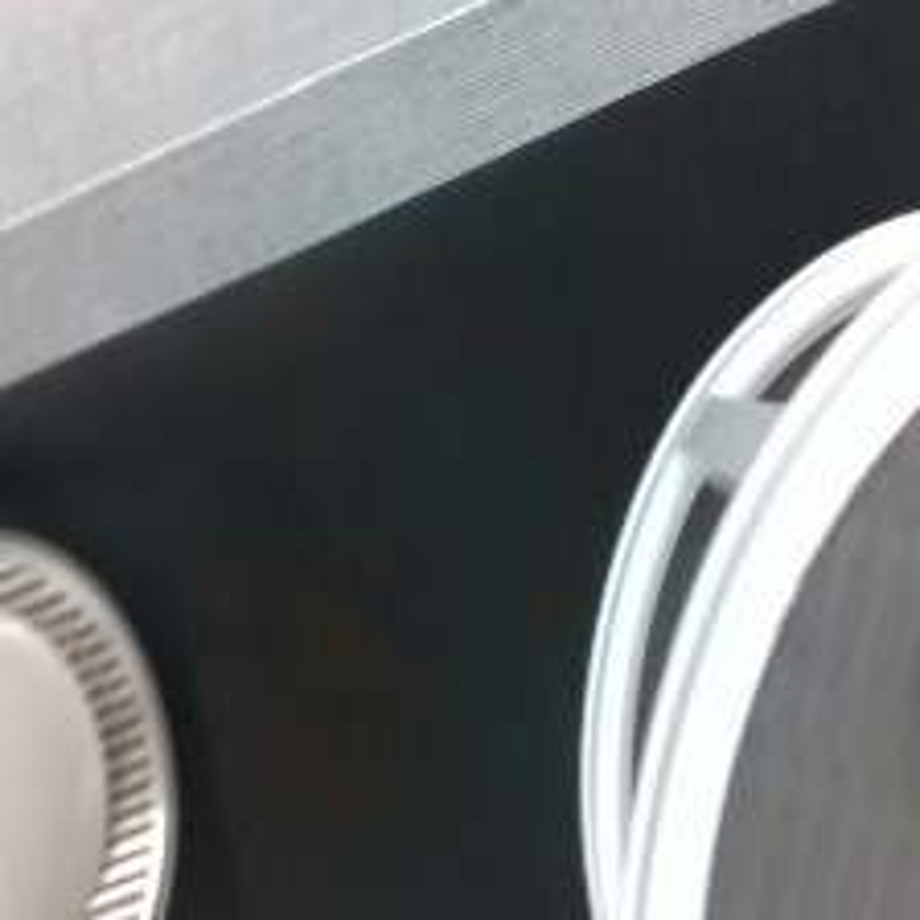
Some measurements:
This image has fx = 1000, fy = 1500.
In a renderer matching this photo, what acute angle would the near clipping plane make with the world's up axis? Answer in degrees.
87 deg

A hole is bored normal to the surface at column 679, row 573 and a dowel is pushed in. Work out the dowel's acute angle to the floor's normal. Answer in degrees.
10 deg

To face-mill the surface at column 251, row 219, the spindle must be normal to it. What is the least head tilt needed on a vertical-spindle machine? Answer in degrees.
1 deg

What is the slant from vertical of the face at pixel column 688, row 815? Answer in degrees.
76 deg

